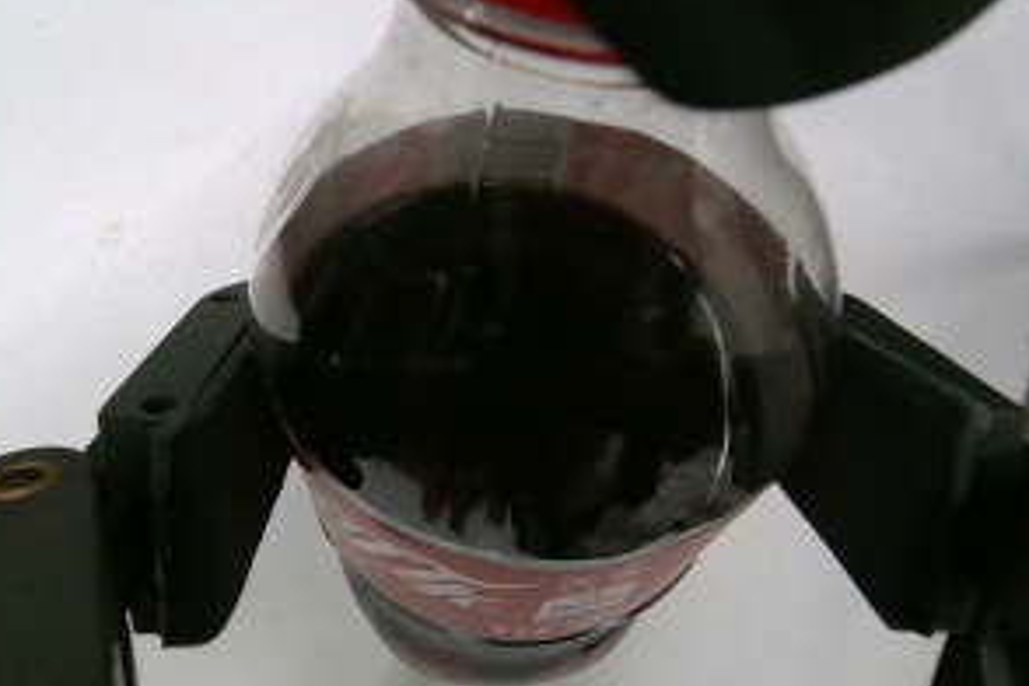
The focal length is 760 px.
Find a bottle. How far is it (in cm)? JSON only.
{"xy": [544, 292], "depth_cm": 6.9}
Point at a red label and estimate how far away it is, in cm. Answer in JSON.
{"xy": [498, 600], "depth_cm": 8.7}
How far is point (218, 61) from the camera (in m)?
0.303
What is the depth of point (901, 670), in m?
0.201
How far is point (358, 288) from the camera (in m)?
0.074
